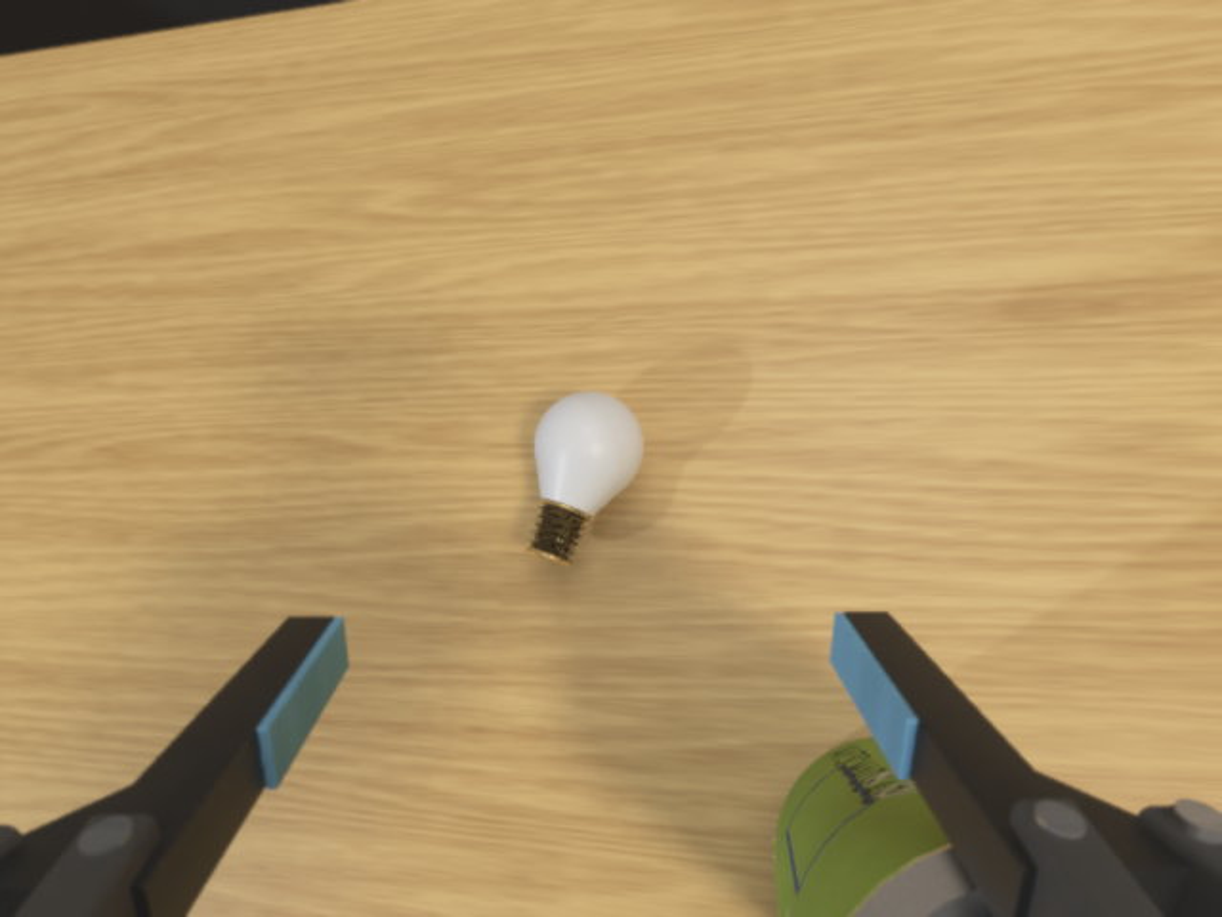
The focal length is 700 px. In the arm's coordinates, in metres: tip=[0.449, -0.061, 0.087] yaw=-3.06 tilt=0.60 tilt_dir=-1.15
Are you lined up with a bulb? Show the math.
Bulb: pixel (581, 467)
Spot straight below the gripper: (665, 646)
Error right in the image ≈ -0.020 m
Error up in the image ≈ 0.051 m
Image right, in the arm's axes = (cos(yaw), sin(yaw)) = (cos(-3.06), sin(-3.06)) = (-0.997, -0.082)
Image up, in the arm's axes = (-sin(yaw), cos(yaw)) = (0.082, -0.997)
Move = error right * image right + error up * image up = -0.020 * (-0.997, -0.082) + 0.051 * (0.082, -0.997) = (0.024, -0.049) m
Goal = tip + move = (0.449, -0.061) + (0.024, -0.049) = (0.473, -0.110) m
Distance to move = sqrt(0.024^2 + (-0.049)^2) = 0.055 m
Lined up (within 0.02 m)? 0.055 >= 0.02, so no
